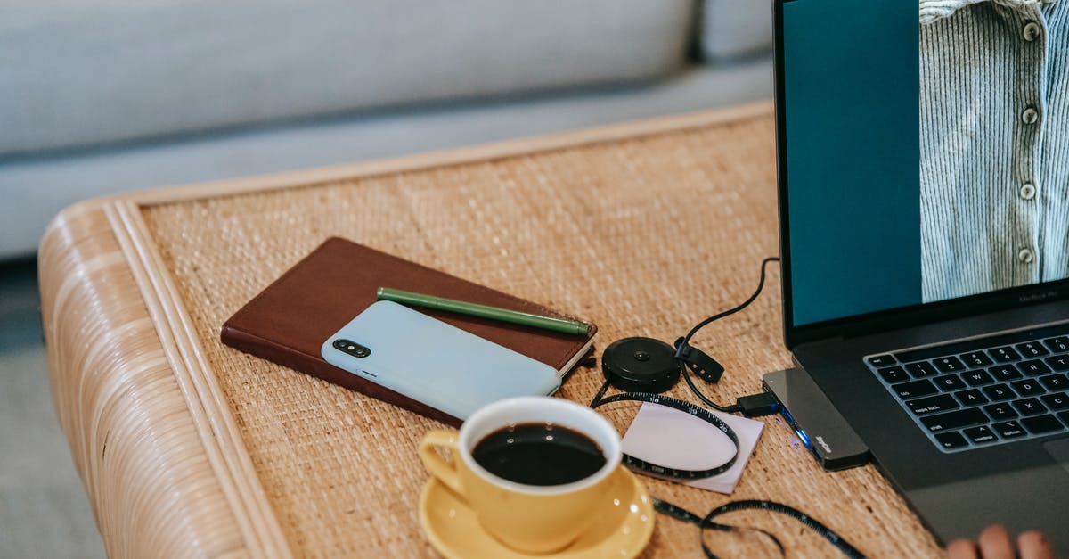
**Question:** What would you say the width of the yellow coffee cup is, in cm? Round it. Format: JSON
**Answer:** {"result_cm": 10}

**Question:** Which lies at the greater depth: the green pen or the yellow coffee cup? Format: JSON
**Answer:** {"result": "green pen"}

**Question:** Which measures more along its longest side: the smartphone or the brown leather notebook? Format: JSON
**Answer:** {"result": "brown leather notebook"}

